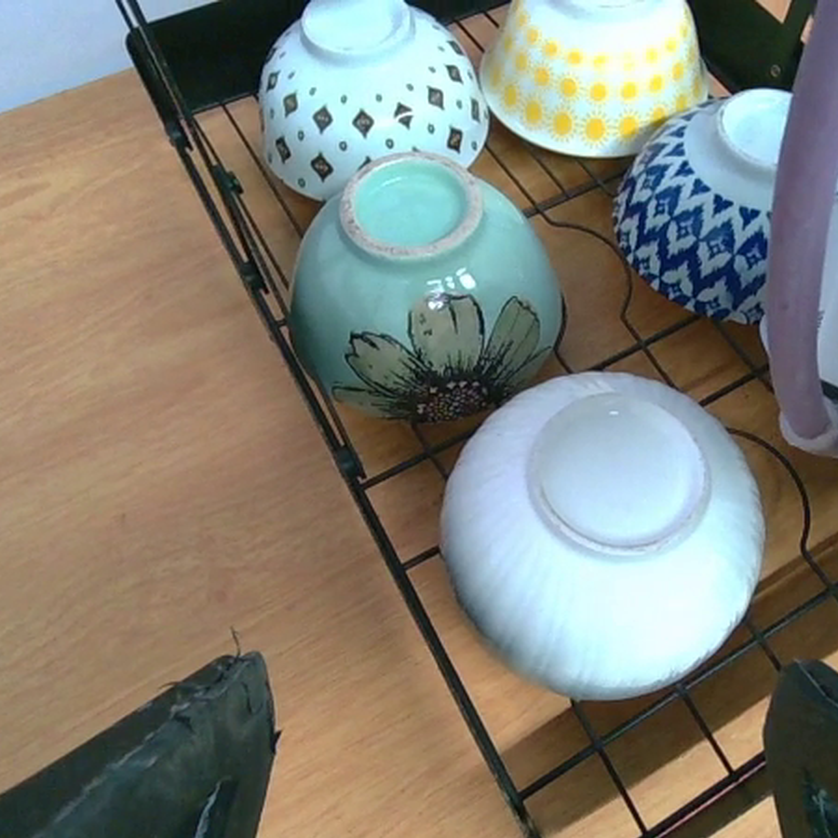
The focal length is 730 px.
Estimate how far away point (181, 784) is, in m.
0.072
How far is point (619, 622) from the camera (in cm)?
21.3
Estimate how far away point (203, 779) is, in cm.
7.6
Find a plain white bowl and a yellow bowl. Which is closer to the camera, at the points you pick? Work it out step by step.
Plain white bowl: at (604, 520), depth ≈ 21.5 cm
Yellow bowl: at (583, 75), depth ≈ 34.2 cm
Depths: 21.5 < 34.2
Closer to the camera: plain white bowl
